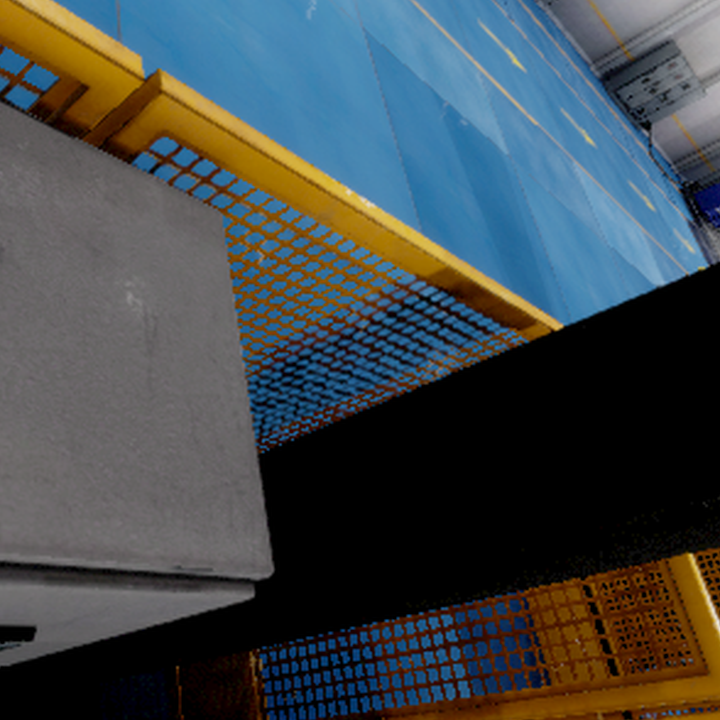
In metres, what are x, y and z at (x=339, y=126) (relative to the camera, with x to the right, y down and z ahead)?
(-0.26, -2.32, 7.70)

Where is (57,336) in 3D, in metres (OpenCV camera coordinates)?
(-0.36, -0.03, 0.88)

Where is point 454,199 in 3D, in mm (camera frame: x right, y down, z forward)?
(1035, -1941, 9626)

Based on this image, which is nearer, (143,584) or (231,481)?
(143,584)

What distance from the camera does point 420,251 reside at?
179cm

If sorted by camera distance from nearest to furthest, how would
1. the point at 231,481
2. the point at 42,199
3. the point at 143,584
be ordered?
the point at 143,584 → the point at 42,199 → the point at 231,481

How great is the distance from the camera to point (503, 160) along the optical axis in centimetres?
1227

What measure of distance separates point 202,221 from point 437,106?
395 inches

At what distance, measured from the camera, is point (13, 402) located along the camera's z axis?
80 centimetres

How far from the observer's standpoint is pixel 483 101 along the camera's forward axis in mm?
12845

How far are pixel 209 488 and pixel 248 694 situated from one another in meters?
2.55

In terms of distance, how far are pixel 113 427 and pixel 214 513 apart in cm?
18

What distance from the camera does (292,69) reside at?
24.1 feet

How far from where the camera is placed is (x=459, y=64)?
41.3 feet

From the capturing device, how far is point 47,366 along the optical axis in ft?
2.81

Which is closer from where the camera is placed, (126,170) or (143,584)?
(143,584)

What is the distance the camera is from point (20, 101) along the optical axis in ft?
13.5

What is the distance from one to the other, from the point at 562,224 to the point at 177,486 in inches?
524

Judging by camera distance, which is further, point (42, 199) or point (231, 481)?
point (231, 481)

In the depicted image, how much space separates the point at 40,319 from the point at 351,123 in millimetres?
7503

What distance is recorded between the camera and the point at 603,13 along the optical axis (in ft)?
78.3

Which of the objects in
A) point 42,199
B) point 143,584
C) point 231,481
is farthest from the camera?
point 231,481

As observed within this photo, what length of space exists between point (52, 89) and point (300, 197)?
1.71 feet
